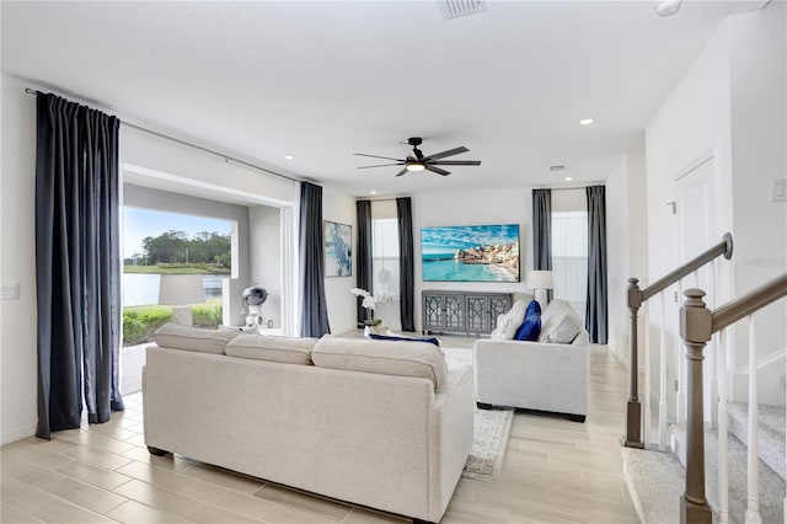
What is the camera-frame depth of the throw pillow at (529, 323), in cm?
346.1
